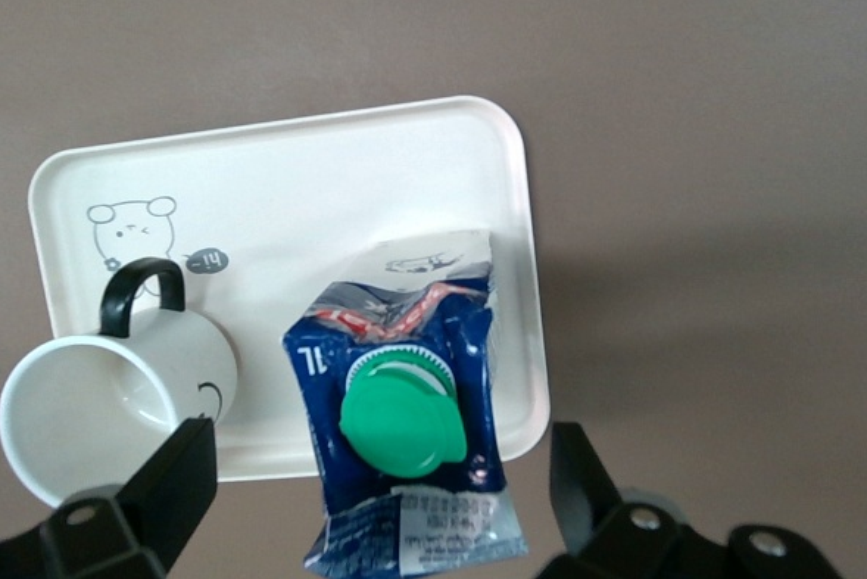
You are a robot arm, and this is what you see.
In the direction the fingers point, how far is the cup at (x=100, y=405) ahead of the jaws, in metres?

0.17 metres.

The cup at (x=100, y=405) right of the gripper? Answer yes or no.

No.

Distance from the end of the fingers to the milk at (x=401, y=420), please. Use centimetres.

2 centimetres.

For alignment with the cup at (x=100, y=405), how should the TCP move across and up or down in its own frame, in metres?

Left by 0.19 metres; down by 0.07 metres.

